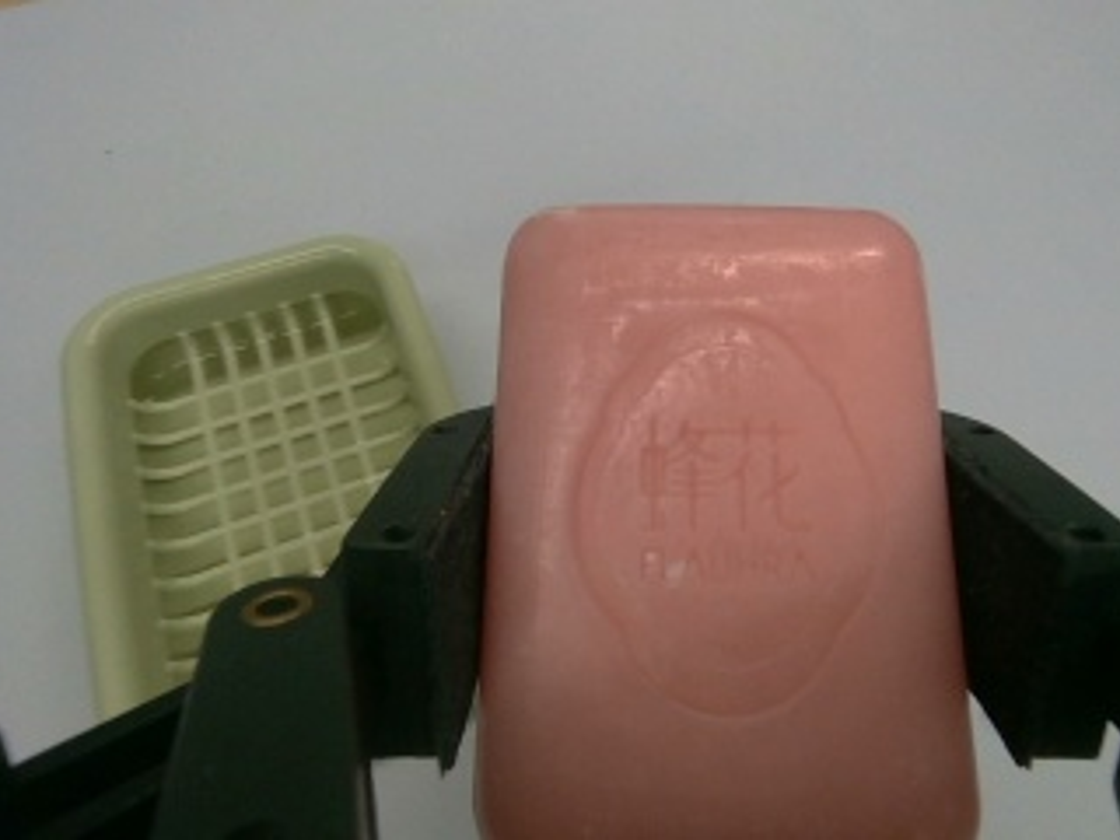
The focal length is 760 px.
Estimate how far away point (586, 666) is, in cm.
7.5
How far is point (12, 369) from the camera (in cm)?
21.4
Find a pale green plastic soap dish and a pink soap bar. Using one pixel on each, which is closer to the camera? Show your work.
Pale green plastic soap dish: at (260, 386), depth ≈ 19.9 cm
Pink soap bar: at (722, 698), depth ≈ 7.4 cm
Depths: 7.4 < 19.9
Closer to the camera: pink soap bar
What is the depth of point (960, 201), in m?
0.265
